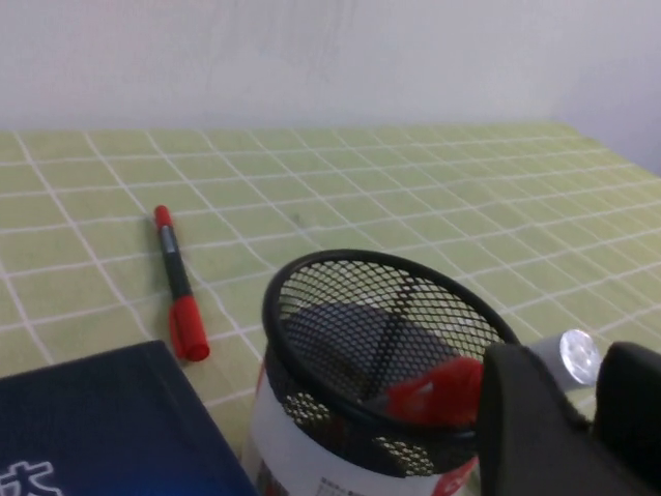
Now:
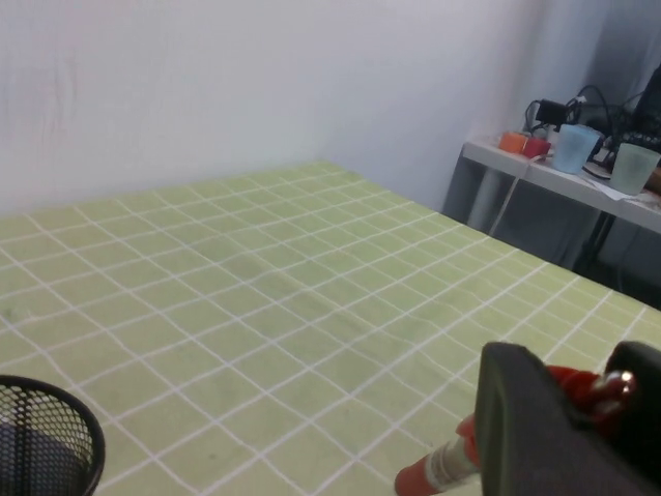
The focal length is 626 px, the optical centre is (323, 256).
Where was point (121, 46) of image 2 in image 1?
out of view
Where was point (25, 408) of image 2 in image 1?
[408, 295]
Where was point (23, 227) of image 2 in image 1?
[291, 141]
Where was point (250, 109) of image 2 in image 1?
[506, 55]
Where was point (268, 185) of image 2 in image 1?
[509, 139]
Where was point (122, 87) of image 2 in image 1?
[400, 12]
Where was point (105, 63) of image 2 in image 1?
out of view
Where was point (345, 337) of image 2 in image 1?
[624, 306]
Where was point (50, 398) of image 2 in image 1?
[439, 288]
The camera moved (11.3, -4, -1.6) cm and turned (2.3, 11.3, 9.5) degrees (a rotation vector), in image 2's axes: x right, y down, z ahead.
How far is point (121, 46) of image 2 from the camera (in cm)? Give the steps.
In image 1: out of view, so can't triangulate
Estimated depth ~ 60.2 cm
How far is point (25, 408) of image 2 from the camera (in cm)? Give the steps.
In image 1: (408, 295)
Lens distortion: small
Corrected for the turn = (408, 295) rotated by (-2.3, -11.3, -9.5) degrees = (292, 316)
Disparity in x = 292 - 25 = 267 px
Pixels from centre = 292 - 323 = -31 px
Depth = (focal length * move right - pixels from centre * move ahead) / disparity = (626 * 11.3 - (-31) * (-1.6)) / 267 = (7073.8 - 49.6) / 267 = 7024.2 / 267 = 26.3 cm
